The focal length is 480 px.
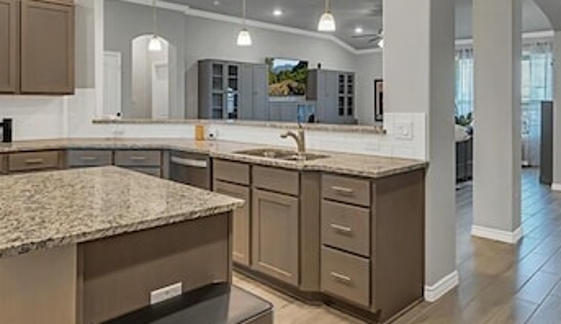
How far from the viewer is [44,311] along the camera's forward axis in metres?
1.51

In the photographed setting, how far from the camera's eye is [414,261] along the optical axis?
2.99 meters

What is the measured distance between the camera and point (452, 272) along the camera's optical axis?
10.9 ft

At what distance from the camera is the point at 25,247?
1.09 metres

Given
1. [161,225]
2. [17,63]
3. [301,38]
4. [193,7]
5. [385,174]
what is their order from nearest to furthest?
[161,225]
[385,174]
[17,63]
[193,7]
[301,38]

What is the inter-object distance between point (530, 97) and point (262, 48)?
531 cm

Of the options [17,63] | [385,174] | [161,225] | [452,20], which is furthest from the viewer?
[17,63]

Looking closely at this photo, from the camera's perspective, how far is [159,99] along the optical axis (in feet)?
26.2

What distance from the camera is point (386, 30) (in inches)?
126

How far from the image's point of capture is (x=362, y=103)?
465 inches

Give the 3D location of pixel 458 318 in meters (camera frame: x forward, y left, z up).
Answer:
(2.86, -1.02, -0.90)

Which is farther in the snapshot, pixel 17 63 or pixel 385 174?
pixel 17 63

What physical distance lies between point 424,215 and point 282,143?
136cm

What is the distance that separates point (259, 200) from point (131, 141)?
1980 mm

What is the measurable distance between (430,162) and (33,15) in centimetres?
354

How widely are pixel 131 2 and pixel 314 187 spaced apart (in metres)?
5.43

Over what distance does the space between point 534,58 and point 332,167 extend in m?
8.54

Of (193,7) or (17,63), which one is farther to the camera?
(193,7)

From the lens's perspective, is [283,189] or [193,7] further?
[193,7]

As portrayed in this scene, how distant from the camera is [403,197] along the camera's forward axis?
2.87 meters

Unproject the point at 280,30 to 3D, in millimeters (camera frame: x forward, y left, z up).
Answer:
(9599, 28, 2603)

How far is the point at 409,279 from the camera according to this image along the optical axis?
9.72 feet

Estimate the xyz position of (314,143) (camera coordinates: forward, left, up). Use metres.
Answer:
(3.70, -0.25, 0.14)
